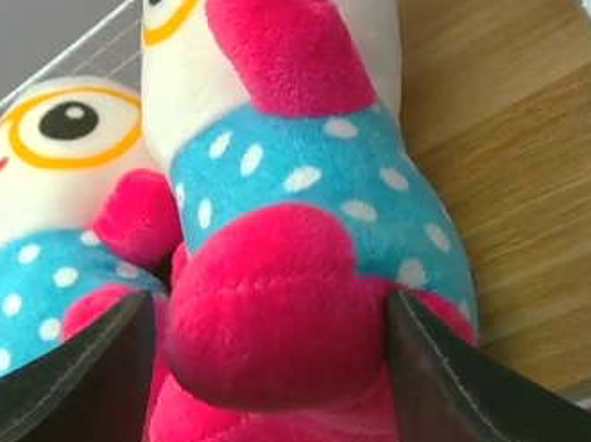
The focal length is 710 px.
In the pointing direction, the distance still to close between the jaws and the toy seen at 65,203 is 8.8 cm.
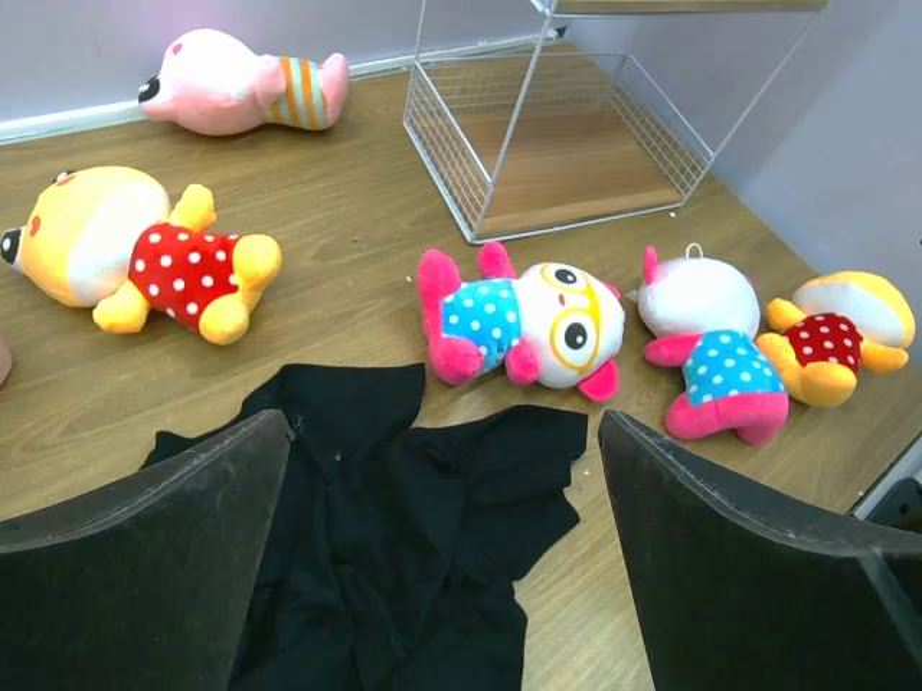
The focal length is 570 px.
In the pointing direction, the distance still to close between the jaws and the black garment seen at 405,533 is 7.2 cm.
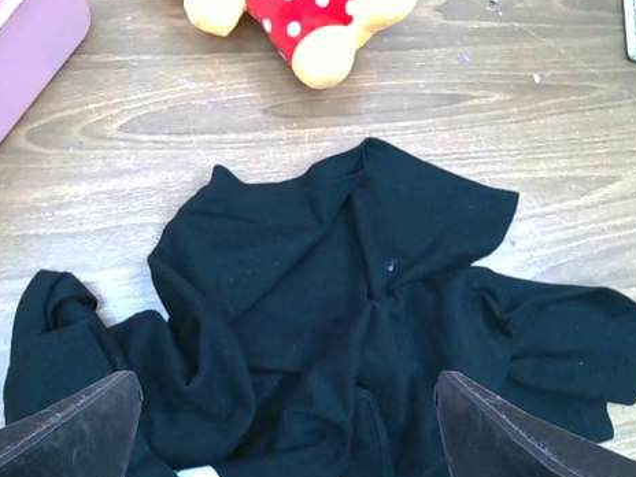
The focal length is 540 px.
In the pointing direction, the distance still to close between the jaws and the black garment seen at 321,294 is 15.1 cm.
